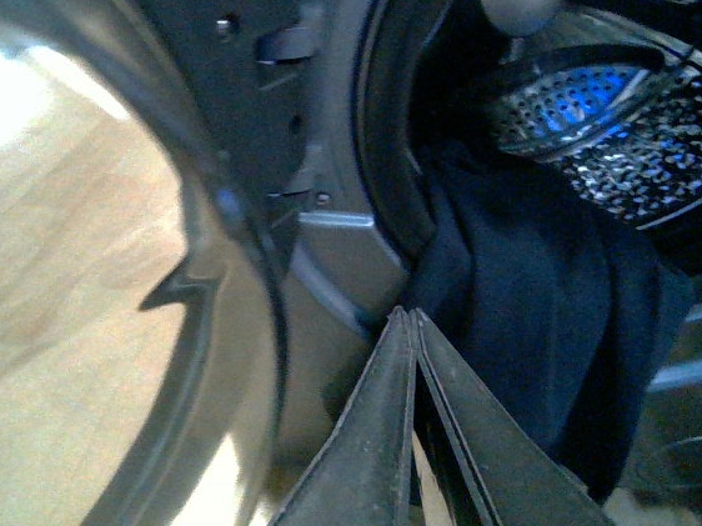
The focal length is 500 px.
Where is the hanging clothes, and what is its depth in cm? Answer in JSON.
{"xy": [541, 302], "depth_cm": 39.2}
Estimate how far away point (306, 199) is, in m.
0.346
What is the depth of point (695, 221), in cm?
44.3
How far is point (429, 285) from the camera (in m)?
0.389
